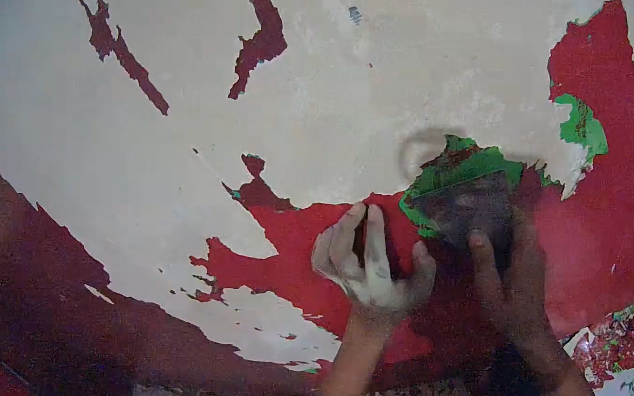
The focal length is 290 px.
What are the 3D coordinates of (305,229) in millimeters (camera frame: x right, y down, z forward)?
(-10, 27, 253)

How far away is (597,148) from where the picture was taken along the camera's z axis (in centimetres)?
15.9

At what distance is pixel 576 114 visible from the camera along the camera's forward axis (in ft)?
0.477

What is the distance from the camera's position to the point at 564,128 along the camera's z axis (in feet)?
0.512

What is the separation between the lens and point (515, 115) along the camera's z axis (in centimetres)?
16.1

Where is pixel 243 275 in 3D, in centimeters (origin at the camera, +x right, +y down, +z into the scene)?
(-8.4, 8.4, 30.9)

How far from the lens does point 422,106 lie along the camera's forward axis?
0.168m

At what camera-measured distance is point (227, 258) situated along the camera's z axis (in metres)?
0.288

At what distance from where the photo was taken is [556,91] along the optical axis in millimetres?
139

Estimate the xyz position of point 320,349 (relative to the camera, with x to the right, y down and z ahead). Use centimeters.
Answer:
(-0.2, 26.7, 46.6)

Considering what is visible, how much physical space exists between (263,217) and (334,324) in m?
0.218

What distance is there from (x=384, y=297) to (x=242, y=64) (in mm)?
206

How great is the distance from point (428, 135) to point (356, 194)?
72 mm

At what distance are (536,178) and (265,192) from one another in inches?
8.81

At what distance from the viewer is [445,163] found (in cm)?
19.5

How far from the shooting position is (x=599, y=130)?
0.485 feet
